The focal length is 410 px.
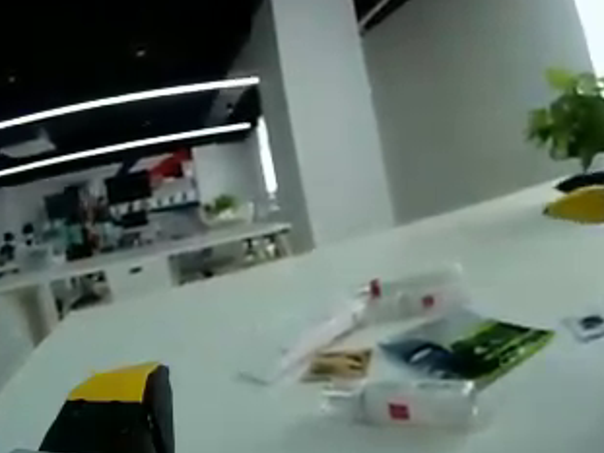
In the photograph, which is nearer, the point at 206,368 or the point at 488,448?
the point at 488,448

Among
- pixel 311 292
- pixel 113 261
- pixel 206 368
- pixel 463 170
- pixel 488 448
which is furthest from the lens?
pixel 463 170

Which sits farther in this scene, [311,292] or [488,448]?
[311,292]

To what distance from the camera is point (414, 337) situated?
0.427m

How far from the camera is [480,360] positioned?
0.334 meters

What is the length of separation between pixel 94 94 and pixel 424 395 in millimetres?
4939

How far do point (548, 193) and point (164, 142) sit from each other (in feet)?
15.730

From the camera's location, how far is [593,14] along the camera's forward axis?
1617 millimetres

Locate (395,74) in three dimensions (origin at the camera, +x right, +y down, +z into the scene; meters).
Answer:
(0.747, -1.249, 3.172)

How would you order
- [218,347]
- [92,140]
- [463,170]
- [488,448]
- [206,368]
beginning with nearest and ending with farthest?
[488,448] < [206,368] < [218,347] < [463,170] < [92,140]

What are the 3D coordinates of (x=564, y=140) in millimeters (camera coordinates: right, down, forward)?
(630, -198, 835)

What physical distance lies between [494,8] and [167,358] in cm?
263.8

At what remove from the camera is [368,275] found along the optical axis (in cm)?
73.3

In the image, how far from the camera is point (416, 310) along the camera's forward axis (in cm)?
50.6

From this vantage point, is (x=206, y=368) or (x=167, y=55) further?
(x=167, y=55)

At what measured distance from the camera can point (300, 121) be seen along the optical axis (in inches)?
111.97

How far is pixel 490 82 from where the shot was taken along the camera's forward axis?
233.8 cm

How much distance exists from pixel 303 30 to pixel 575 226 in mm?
2649

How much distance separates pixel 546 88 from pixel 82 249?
15.274 ft

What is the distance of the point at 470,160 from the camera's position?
266.6 cm

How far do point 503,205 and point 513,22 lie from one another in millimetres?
1637

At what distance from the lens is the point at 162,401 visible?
10.2 centimetres

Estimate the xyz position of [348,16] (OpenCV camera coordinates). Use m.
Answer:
(0.315, -1.628, 2.907)
